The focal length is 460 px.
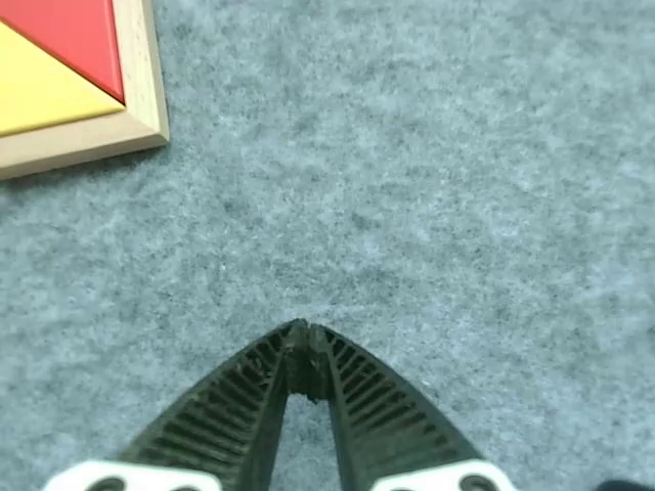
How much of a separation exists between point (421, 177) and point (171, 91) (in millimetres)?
85

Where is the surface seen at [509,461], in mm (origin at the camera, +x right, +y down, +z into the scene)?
(47, 60, 129)

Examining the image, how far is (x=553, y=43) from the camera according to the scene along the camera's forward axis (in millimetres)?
146

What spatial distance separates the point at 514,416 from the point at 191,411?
0.090 metres

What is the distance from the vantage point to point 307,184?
0.469 feet

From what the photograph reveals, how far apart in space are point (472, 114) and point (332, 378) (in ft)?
0.304

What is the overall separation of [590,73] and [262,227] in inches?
4.43

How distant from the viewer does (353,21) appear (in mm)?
150

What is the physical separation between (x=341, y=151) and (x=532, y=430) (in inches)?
3.87

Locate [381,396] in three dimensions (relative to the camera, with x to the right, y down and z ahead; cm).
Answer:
(0.9, 3.1, 9.6)

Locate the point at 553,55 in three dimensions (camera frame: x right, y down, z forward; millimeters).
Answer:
(67, -60, 146)

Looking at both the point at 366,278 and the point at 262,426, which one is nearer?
the point at 262,426

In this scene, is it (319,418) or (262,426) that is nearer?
(262,426)

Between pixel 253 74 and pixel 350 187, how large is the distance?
4.9cm

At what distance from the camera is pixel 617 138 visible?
5.55 inches

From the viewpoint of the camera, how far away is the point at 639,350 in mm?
132

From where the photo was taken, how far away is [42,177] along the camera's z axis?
14.8 cm

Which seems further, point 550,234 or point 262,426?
point 550,234

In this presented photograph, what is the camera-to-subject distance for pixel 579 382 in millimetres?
131

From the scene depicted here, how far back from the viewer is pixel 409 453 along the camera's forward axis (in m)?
0.081

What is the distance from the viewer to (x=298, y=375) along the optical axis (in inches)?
4.47
